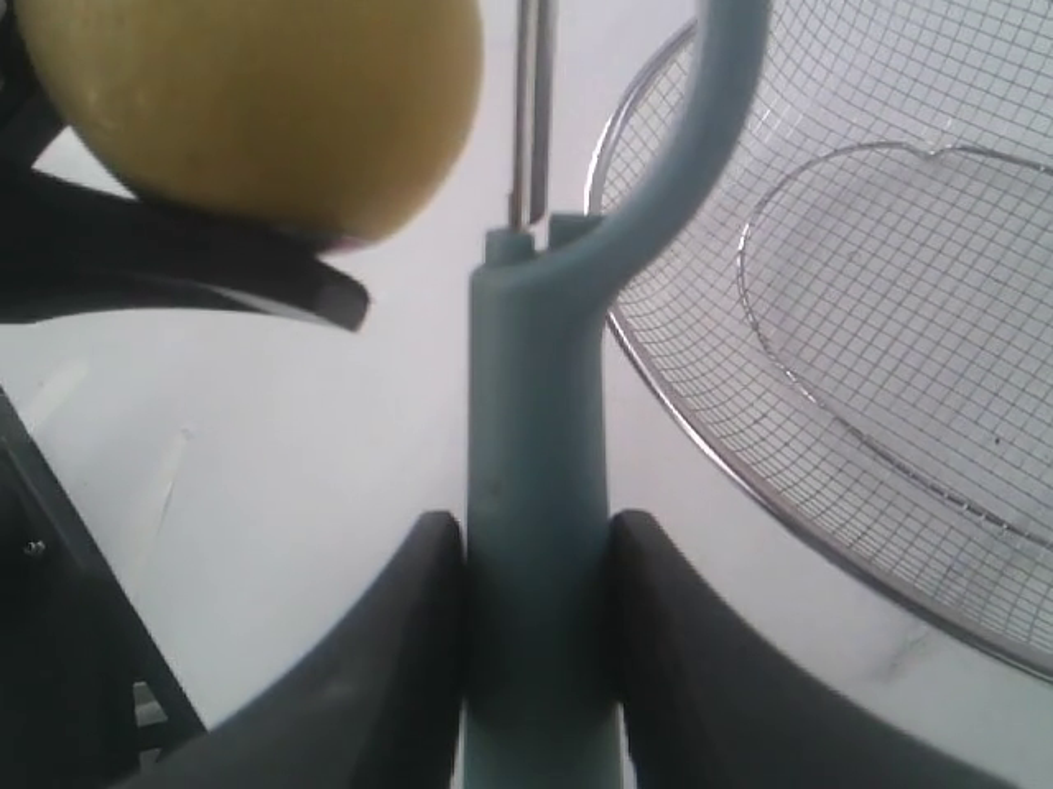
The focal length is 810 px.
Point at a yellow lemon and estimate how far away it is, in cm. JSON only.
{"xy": [316, 115], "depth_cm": 10.4}
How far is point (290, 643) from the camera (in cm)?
36.2
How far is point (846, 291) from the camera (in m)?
0.322
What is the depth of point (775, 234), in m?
0.340
